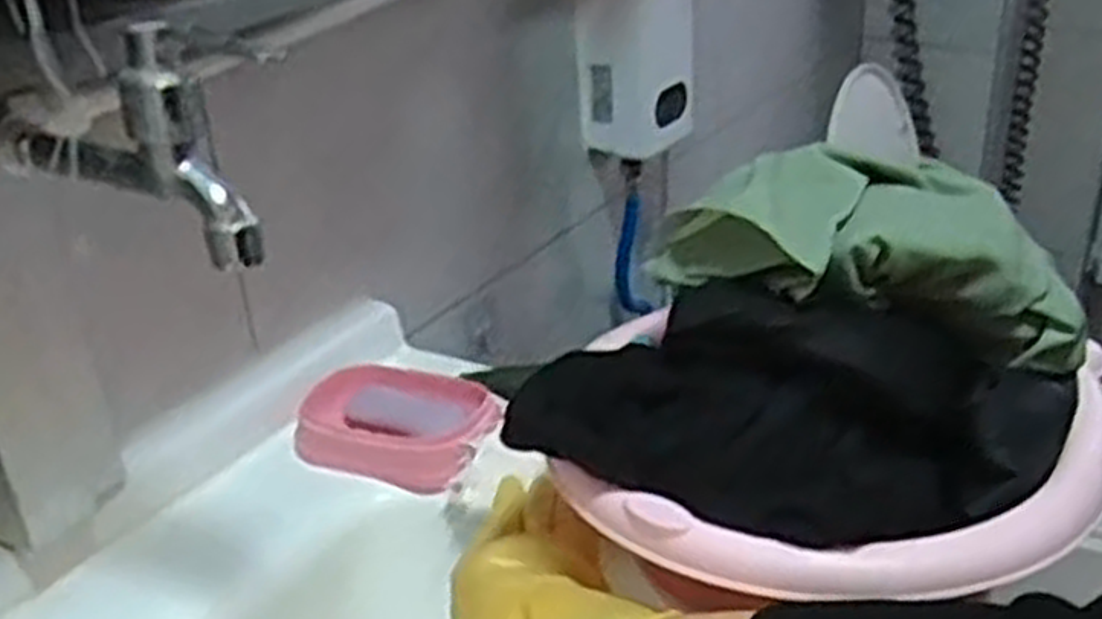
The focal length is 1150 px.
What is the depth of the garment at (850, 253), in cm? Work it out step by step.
Edges: (665, 228), (1088, 326)
Actual size ≈ 22.1 cm
Size in the image = √((1088 - 665)² + (326 - 228)²) = 434 px
Depth = focal length · actual size / size in the image = 1150 · 22.1 / 434 = 58.6 cm
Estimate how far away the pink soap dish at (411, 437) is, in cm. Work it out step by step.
Edges: (304, 397), (480, 445)
Actual size ≈ 12.2 cm
Size in the image = √((480 - 304)² + (445 - 397)²) = 182 px
Depth = focal length · actual size / size in the image = 1150 · 12.2 / 182 = 77.1 cm
